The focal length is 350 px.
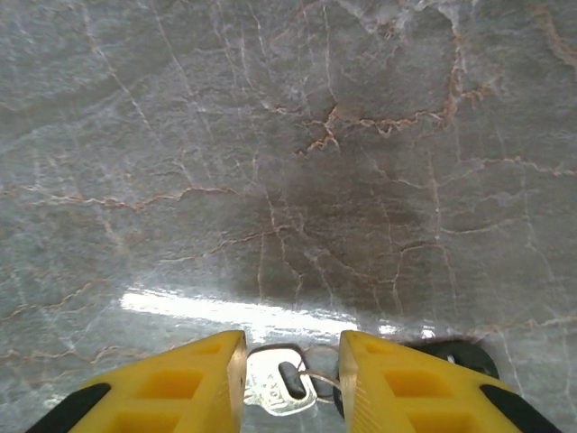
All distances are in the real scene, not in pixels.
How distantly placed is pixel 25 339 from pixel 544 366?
0.572ft

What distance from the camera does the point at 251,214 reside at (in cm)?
10.4

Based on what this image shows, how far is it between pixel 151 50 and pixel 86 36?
0.78 inches

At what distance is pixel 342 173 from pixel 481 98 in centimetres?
4.0

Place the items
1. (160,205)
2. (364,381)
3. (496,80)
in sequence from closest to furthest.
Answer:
(364,381)
(496,80)
(160,205)

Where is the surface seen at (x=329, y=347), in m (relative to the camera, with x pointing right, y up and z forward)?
(0.012, -0.043, 0.112)

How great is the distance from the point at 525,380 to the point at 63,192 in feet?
0.51

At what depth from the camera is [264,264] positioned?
4.24 inches

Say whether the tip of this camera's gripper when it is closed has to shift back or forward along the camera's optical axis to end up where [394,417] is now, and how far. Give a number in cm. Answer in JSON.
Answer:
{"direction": "back", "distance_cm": 3.9}

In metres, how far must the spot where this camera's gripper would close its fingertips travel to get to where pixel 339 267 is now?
0.03

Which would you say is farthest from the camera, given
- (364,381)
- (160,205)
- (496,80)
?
(160,205)

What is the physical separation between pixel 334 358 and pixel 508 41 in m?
0.10

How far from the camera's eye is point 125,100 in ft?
0.33

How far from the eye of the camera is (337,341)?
0.11 metres

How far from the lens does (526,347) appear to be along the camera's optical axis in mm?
103

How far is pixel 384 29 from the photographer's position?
8.7 centimetres

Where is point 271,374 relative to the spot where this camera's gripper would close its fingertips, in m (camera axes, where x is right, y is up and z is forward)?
(-0.007, -0.018, 0.022)

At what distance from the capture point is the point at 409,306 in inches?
4.11

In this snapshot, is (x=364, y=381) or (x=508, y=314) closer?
(x=364, y=381)

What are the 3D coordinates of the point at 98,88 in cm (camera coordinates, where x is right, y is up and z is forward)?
(-5.6, 3.6, 10.1)

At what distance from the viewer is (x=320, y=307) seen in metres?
0.11

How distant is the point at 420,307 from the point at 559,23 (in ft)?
0.26

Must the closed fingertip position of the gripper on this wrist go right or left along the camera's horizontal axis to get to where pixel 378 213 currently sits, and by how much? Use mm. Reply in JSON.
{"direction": "right", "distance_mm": 24}

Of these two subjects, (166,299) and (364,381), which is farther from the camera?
(166,299)

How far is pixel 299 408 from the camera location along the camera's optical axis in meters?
0.12

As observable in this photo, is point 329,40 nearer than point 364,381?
No

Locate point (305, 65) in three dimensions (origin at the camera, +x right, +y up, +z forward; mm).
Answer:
(3, 39, 92)
